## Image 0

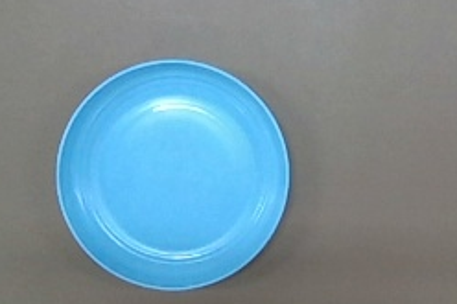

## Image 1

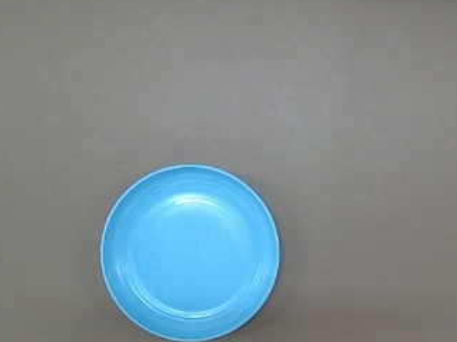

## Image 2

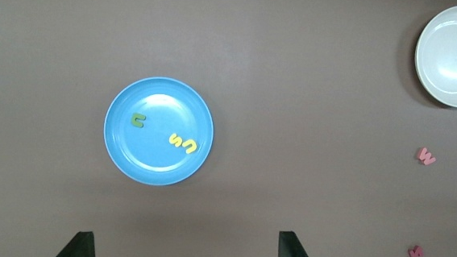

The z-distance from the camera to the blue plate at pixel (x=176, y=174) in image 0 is 628mm.
